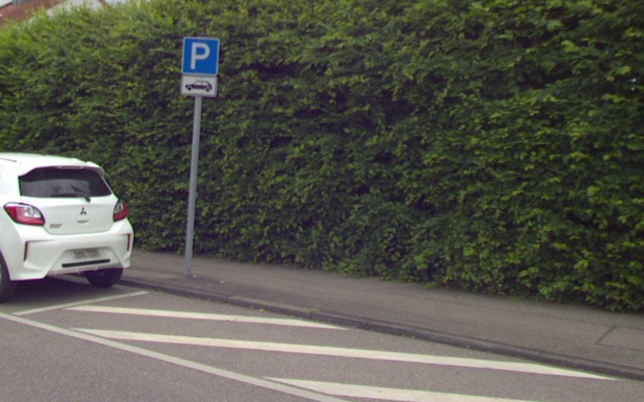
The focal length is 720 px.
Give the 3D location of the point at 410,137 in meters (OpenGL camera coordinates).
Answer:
(1.00, 0.72, -8.58)

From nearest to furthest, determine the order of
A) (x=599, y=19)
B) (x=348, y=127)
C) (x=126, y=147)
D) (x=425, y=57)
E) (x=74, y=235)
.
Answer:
(x=74, y=235), (x=599, y=19), (x=425, y=57), (x=348, y=127), (x=126, y=147)

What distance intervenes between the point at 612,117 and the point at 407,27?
102 inches

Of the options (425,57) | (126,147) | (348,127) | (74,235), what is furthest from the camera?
(126,147)

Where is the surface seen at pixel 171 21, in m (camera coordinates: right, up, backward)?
(-2.24, 2.61, -10.49)

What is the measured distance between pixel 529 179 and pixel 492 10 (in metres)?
1.84

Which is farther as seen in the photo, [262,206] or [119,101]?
[119,101]

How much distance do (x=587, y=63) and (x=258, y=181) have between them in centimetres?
411

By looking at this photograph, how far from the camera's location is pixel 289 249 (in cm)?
946

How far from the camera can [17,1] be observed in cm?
3416

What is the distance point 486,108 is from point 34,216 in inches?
194

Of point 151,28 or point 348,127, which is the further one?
point 151,28

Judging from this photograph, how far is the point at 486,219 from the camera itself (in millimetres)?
7983

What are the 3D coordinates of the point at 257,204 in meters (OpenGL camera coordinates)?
(-0.86, -0.05, -9.65)

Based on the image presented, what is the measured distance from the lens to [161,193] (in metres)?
10.4

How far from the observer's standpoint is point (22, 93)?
1240cm

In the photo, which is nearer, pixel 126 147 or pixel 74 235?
pixel 74 235

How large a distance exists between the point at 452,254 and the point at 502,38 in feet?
7.64

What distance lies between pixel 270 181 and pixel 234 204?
0.63 meters

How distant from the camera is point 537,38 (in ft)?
26.7

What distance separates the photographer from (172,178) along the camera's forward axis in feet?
33.8

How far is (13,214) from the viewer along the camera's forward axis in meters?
6.73

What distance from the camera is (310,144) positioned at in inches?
365
